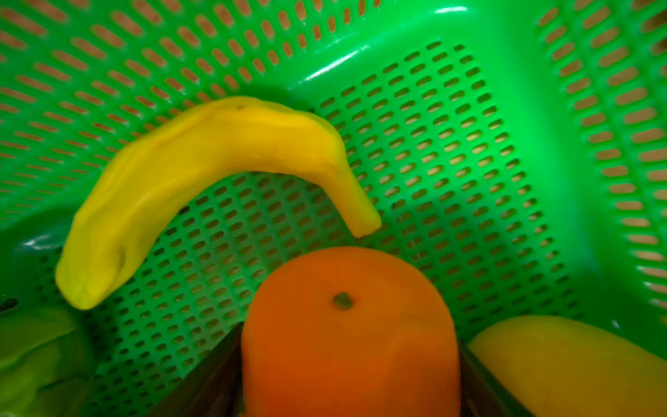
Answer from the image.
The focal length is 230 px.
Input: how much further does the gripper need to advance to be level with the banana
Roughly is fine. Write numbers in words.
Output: Twenty-eight millimetres.
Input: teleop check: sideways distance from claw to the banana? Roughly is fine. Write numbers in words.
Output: Fifty-three millimetres left.
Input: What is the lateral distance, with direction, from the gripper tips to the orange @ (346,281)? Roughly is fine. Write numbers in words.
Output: Three millimetres right.
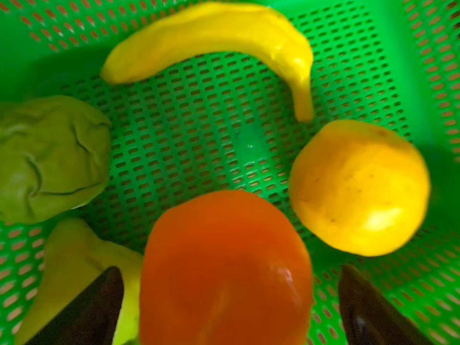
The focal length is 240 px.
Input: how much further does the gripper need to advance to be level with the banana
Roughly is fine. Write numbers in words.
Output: One hundred twenty-two millimetres.
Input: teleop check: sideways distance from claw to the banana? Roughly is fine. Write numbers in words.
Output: Eight millimetres left.
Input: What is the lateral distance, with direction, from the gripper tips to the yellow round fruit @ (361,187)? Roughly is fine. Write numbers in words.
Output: Seventy-two millimetres right.
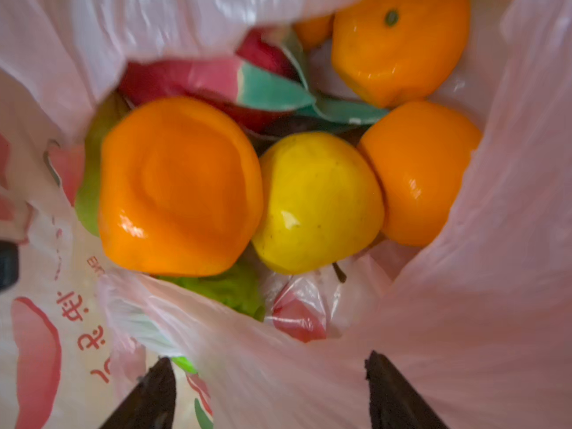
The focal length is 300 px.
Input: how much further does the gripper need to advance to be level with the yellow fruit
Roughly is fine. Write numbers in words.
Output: Fifty-nine millimetres.
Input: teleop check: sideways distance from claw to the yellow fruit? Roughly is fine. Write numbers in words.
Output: Twenty-two millimetres right.
